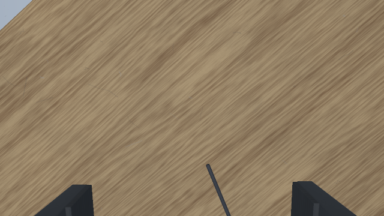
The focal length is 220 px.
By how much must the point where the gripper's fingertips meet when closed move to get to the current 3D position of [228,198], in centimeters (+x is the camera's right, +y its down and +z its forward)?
(2.9, 2.7, 7.1)

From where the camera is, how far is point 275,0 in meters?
0.163

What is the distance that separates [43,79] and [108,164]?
0.259 ft

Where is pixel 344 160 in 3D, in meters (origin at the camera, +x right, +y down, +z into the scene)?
(0.123, 0.042, 0.180)

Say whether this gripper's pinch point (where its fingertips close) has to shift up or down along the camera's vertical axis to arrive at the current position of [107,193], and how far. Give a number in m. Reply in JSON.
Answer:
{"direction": "down", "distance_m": 0.022}

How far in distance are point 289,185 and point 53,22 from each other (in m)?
0.216

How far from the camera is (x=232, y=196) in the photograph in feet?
0.590

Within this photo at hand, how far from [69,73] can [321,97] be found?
7.51 inches

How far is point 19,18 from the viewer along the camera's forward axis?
0.157 metres

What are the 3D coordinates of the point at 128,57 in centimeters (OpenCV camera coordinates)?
(-4.6, -3.7, 16.3)

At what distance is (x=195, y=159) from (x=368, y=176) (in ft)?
0.468

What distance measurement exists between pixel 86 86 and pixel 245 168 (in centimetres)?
13.7

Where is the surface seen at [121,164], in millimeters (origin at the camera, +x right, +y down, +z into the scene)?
(-55, 44, 173)

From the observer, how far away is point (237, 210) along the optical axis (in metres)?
0.181

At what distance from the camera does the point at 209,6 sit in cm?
16.2

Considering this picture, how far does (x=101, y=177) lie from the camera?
6.83 inches

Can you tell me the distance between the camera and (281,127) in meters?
0.175

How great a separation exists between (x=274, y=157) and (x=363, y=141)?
7.3 centimetres

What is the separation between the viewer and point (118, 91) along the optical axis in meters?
0.166

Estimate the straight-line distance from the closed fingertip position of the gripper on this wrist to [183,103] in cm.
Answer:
7.8

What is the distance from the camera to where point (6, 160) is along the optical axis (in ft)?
0.554
